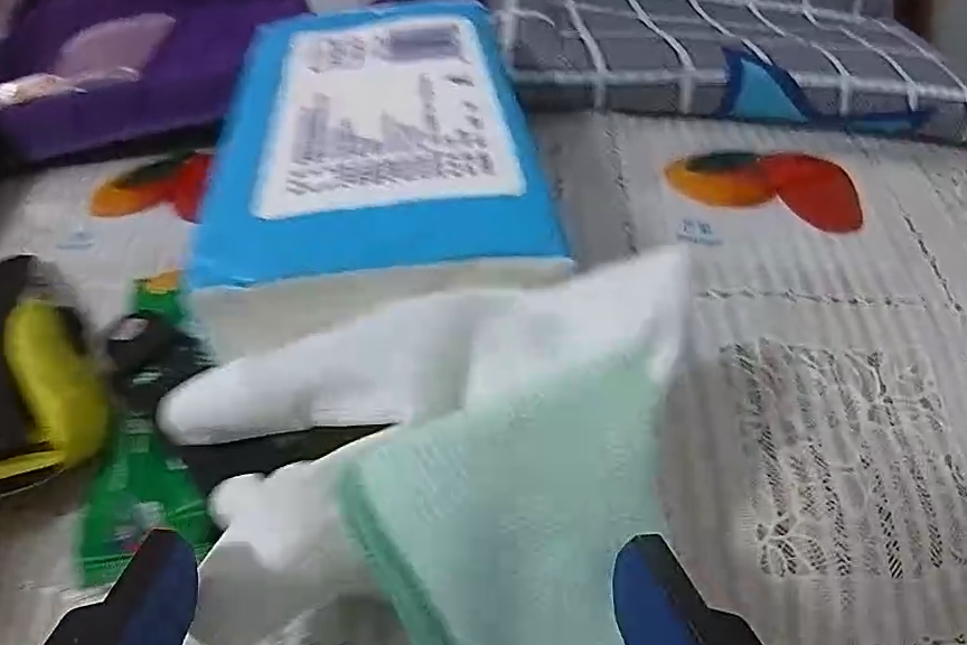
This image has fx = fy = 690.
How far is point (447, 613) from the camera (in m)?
0.113
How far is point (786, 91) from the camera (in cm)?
25.3
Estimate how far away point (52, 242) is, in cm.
27.0
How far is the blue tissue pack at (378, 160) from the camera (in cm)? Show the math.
True span ≈ 8.7 cm
Edges: (202, 203), (525, 125)
Span in pixels = √((525 − 202)² + (203 − 125)²) = 332 px
Distance from the camera = focal length × true span ÷ span in pixels = 690 × 8.7 ÷ 332 = 18.1 cm
